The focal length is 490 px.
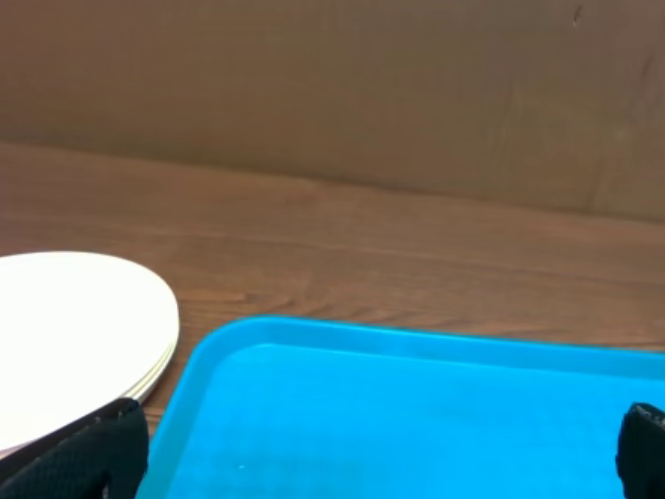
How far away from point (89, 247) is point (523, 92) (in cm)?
46.5

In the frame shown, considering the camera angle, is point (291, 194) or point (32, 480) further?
point (291, 194)

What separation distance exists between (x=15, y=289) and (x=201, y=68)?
31.5 centimetres

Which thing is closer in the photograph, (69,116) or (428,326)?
(428,326)

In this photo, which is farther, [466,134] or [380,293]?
[466,134]

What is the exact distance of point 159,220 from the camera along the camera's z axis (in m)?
0.490

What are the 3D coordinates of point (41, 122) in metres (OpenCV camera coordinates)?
(-0.352, -0.154, 0.630)

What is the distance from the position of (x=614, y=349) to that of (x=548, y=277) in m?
0.103

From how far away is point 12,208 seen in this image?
0.486 metres

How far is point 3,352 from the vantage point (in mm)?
319

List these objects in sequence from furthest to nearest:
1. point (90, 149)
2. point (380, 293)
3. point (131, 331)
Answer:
point (90, 149) > point (380, 293) > point (131, 331)

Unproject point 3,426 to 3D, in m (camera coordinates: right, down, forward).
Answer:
(-0.172, 0.093, 0.273)

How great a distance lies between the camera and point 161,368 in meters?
0.310

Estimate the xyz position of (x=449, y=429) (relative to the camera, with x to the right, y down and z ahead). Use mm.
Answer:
(73, 111, 295)

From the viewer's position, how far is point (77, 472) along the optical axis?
0.079 meters

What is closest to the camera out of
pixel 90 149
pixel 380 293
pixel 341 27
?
pixel 380 293

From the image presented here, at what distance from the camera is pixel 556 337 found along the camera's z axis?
1.248 feet

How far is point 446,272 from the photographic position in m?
0.451

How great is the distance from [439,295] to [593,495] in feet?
0.642

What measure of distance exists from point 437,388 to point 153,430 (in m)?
0.175

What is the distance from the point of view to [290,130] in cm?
58.9

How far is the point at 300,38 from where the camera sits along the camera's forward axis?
0.531 meters

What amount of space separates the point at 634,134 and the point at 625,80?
2.68 inches
